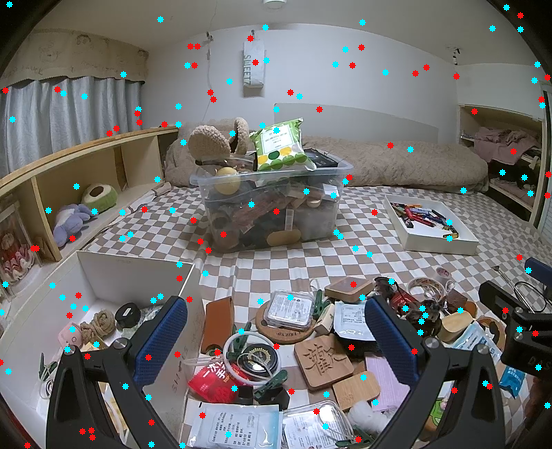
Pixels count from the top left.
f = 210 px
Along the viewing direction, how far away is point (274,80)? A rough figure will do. The camera is 98 centimetres from point (274,80).
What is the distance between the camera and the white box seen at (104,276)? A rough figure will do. Approximately 28 centimetres.
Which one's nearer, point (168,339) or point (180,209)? Should be point (168,339).
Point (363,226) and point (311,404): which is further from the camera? Point (363,226) is further.
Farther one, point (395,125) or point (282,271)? Farther: point (395,125)
